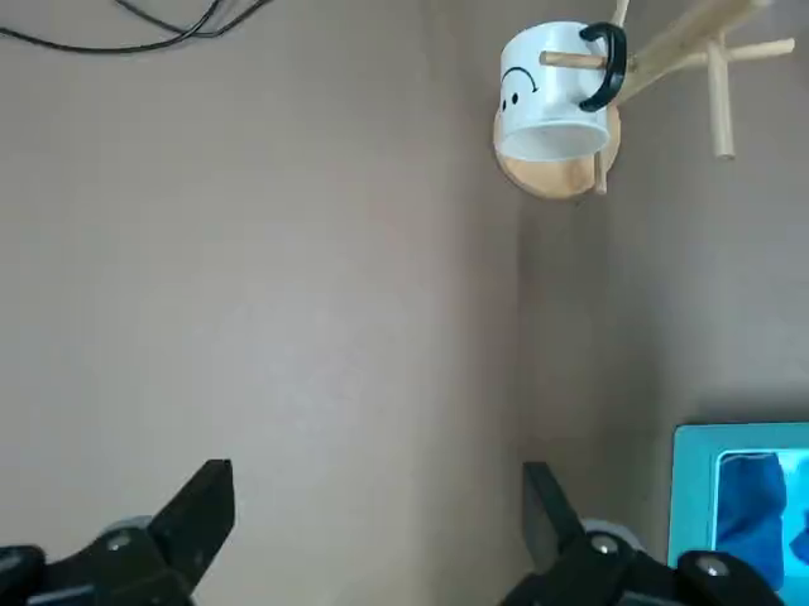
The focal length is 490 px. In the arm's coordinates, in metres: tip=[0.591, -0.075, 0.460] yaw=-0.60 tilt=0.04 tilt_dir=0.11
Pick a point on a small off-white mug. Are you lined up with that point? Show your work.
Small off-white mug: pixel (550, 89)
Where the gripper would land: (394, 314)
Offset right in the image ≈ 0.123 m
Offset up in the image ≈ 0.197 m
Image right, in the arm's axes = (cos(yaw), sin(yaw)) = (cos(-0.60), sin(-0.60)) = (0.825, -0.565)
Image up, in the arm's axes = (-sin(yaw), cos(yaw)) = (0.565, 0.825)
Move = offset right × image right + offset up × image up = 0.123 × (0.825, -0.565) + 0.197 × (0.565, 0.825) = (0.213, 0.093) m
Goal = tip + move = (0.591, -0.075) + (0.213, 0.093) = (0.804, 0.018) m
Distance to move = √(0.213² + 0.093²) = 0.232 m
Lined up (within 0.02 m)? 0.232 ≥ 0.02, so no
